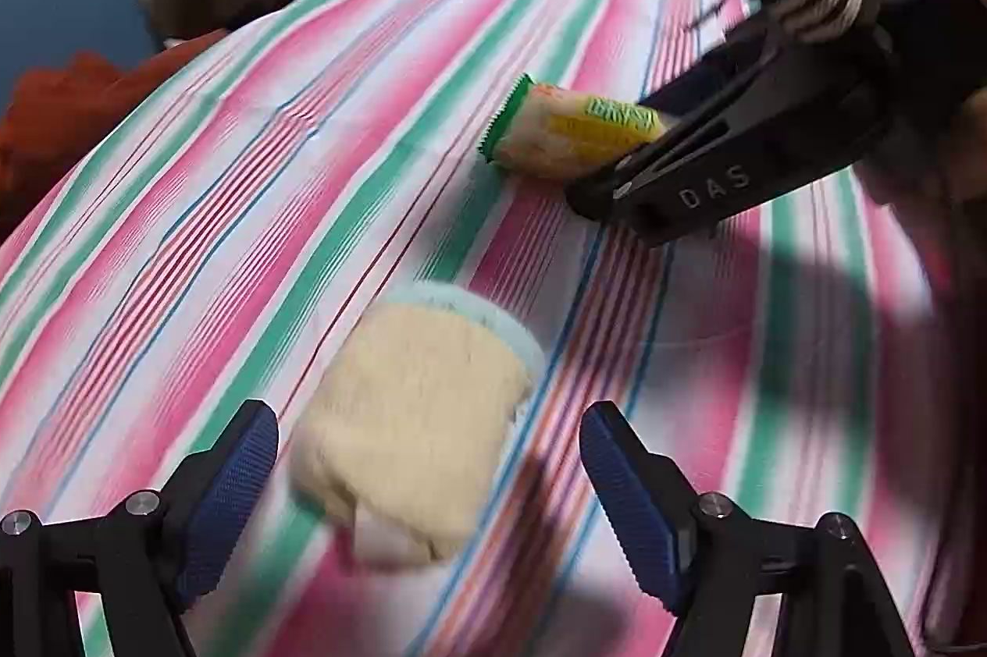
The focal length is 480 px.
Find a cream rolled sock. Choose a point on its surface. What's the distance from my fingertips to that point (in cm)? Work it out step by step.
Where the fingertips would meet: at (426, 399), depth ≈ 13.1 cm
Cream rolled sock: at (415, 431), depth ≈ 11.1 cm
Forward = object depth - fingertip depth = 11.1 - 13.1 = -2.0 cm
Right of the fingertips ≈ -0.3 cm
Down from the fingertips ≈ 0.3 cm
Total distance = √(forward² + right² + down²) = √((-2.0)² + (-0.3)² + 0.3²) = 2.0 cm
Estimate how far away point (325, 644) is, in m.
0.112
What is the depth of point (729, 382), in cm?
14.3
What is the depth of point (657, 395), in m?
0.145
